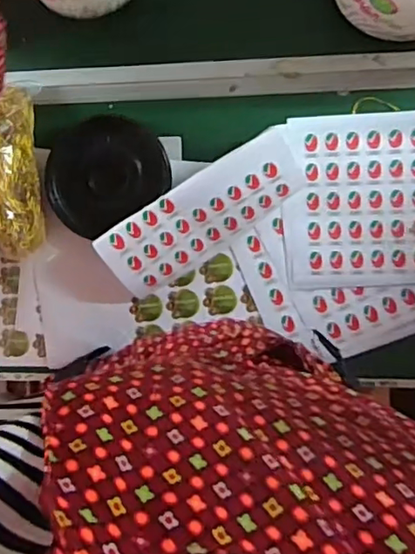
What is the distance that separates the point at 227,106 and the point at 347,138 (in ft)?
0.444

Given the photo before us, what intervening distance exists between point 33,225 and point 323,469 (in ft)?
1.292

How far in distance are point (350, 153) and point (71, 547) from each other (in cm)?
52.4

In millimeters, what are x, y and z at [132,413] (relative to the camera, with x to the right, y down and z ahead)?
(-41, 67, 298)

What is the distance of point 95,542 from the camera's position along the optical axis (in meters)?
0.233

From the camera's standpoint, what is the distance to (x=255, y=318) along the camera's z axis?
67.2cm

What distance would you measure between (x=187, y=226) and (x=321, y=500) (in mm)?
358

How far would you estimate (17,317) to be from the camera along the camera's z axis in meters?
0.645

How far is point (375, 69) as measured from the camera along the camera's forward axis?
626mm

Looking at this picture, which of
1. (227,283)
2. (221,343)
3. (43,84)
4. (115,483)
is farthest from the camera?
(227,283)

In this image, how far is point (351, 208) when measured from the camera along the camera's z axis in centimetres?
65.5

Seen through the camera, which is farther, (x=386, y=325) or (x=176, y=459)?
(x=386, y=325)

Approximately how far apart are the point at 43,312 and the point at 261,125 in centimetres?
33.3

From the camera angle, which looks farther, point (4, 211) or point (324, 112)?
point (324, 112)

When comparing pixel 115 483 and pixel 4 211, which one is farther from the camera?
pixel 4 211

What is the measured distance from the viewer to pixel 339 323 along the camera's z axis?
2.244 feet

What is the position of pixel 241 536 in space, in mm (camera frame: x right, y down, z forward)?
(10, 106, 264)

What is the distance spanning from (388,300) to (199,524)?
0.471m

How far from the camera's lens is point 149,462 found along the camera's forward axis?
0.279m

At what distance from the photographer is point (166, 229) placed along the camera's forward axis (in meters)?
0.601

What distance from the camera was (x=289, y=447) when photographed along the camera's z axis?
1.043 feet

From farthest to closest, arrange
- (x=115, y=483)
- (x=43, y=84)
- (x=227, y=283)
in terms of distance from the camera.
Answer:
(x=227, y=283)
(x=43, y=84)
(x=115, y=483)

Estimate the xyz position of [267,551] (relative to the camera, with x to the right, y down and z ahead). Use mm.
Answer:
(21, 110, 264)
